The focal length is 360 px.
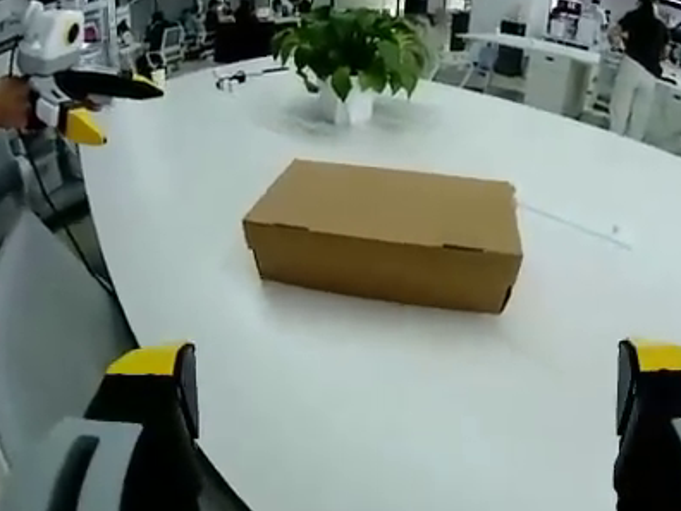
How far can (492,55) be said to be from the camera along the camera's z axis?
3949mm

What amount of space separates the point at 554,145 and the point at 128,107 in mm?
1486

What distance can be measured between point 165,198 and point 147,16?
6499 millimetres

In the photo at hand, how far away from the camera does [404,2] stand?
16.511 ft

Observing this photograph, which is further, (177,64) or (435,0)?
(435,0)

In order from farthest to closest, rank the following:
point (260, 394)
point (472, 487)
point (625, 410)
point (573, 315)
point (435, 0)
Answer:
1. point (435, 0)
2. point (573, 315)
3. point (260, 394)
4. point (472, 487)
5. point (625, 410)

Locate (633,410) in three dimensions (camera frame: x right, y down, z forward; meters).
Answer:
(0.070, 0.045, 0.064)

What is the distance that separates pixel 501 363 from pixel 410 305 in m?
0.12

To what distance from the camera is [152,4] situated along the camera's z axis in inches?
182.05

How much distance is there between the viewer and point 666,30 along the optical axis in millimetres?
1350

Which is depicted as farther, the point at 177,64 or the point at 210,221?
the point at 177,64

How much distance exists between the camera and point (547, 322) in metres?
0.36

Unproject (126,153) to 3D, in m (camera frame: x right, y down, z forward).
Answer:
(-0.573, -0.229, 0.805)

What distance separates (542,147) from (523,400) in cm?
65.0

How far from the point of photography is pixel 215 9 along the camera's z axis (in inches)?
204.42

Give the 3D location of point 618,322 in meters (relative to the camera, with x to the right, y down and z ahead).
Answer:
(0.320, 0.098, 0.335)

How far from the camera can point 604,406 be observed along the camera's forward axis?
26.3 centimetres

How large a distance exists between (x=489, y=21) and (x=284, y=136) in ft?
17.65

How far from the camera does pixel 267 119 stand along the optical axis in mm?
923

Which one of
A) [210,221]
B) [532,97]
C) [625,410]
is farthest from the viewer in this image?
[532,97]

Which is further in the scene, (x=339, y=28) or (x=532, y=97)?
(x=532, y=97)

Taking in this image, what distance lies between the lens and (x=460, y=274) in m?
0.35

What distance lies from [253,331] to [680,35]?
6.98m
